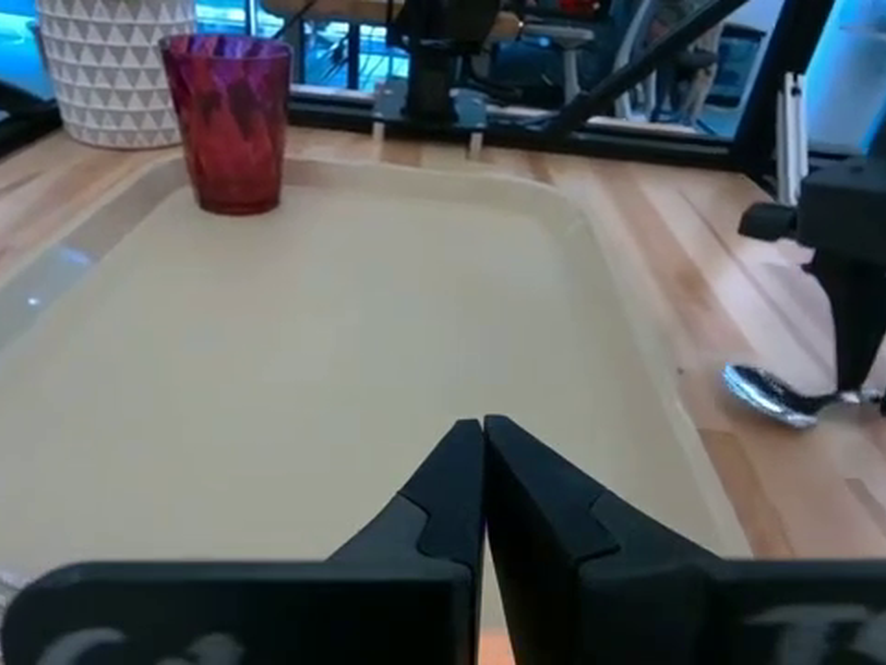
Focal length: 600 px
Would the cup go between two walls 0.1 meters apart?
Yes.
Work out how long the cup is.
0.133 meters.
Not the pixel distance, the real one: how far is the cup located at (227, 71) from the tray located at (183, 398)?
0.231 meters.
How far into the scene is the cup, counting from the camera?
0.392 meters.
